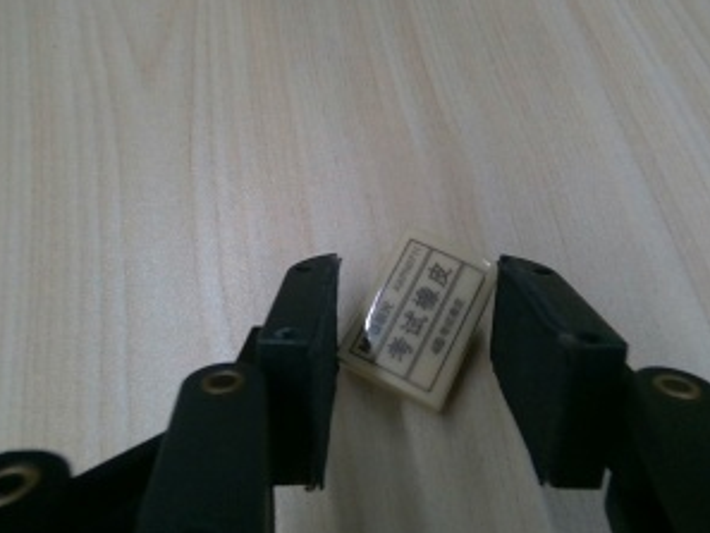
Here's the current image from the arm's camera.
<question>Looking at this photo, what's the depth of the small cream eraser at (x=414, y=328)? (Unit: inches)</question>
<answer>4.1</answer>
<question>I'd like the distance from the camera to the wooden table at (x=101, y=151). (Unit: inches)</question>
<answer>5.4</answer>
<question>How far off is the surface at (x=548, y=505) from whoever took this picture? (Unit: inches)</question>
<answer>4.0</answer>
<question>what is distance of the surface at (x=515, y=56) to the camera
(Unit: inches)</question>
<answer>5.6</answer>
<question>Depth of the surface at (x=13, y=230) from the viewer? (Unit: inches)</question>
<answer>5.1</answer>
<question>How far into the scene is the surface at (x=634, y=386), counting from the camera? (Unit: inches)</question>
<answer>2.6</answer>
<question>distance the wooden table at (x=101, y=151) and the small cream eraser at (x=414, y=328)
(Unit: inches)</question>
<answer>3.8</answer>
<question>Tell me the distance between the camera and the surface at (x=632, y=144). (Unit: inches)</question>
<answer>5.1</answer>
